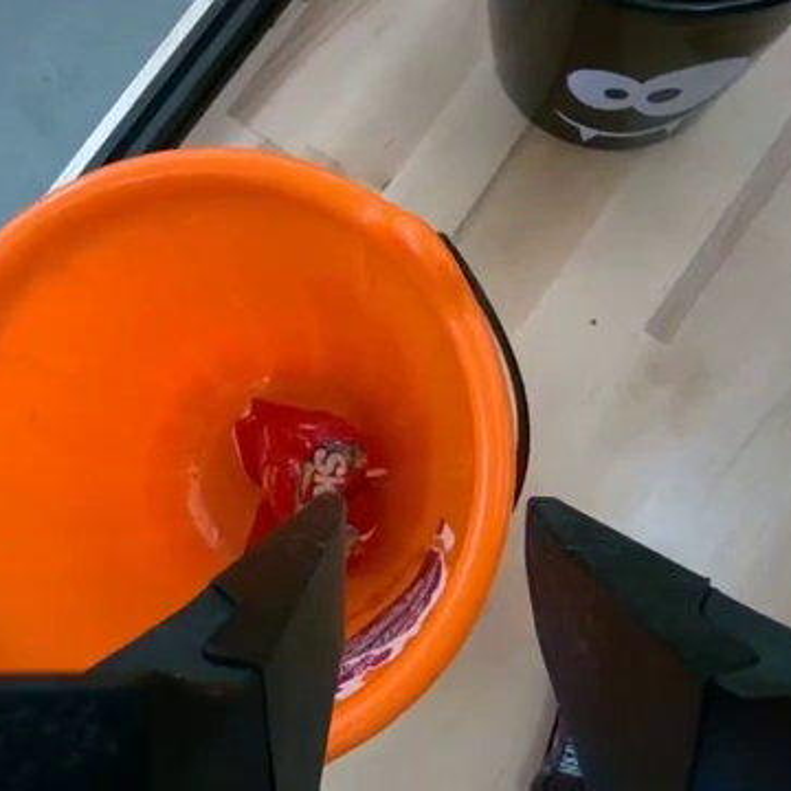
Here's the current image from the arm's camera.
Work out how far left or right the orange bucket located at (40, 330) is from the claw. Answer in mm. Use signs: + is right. -114
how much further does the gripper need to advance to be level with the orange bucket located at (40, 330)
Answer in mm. 118
